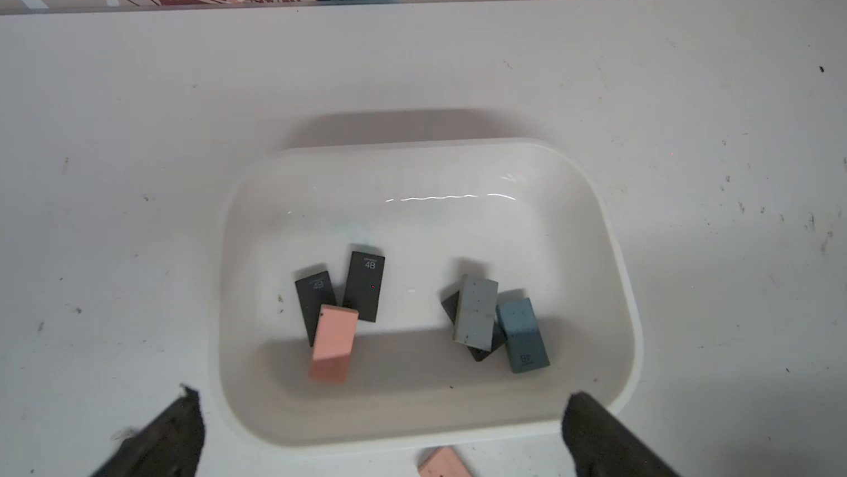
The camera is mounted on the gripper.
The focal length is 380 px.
1. If this photo were rotated 90 degrees counterclockwise, would the speckled grey eraser seen at [474, 327] be below or above the pink eraser seen at [336, 327]?
above
2. Would choosing the pink eraser seen at [336, 327] be an error if the request was for whichever of the pink eraser seen at [336, 327] and the speckled grey eraser seen at [474, 327] is further left in the image?
no
